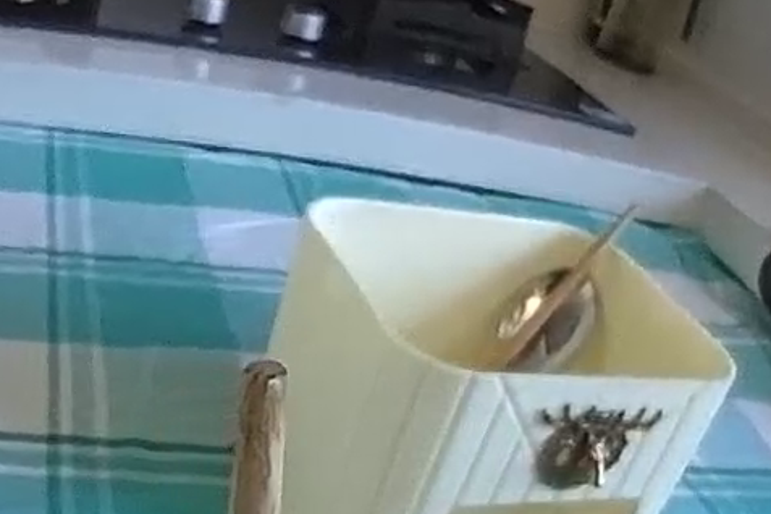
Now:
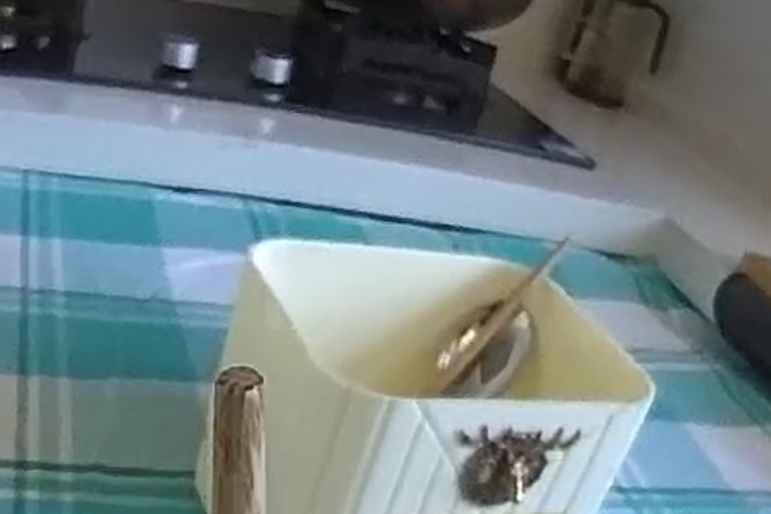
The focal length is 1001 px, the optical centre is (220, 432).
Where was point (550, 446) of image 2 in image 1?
[631, 426]
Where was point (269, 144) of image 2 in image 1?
[301, 102]
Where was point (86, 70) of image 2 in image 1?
[110, 24]
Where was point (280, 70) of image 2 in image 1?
[312, 26]
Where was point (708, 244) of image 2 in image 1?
[752, 216]
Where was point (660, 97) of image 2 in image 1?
[691, 64]
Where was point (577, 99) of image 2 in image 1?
[609, 64]
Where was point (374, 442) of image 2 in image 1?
[451, 419]
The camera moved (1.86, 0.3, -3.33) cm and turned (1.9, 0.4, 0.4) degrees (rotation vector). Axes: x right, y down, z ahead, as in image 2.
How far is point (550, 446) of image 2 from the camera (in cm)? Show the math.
Same point in image 1: (631, 426)
Lens distortion: too large to triangulate
Depth by eye: about 37.8 cm
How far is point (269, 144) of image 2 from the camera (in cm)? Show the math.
Same point in image 1: (301, 102)
Lens distortion: too large to triangulate
Depth by eye: about 76.9 cm
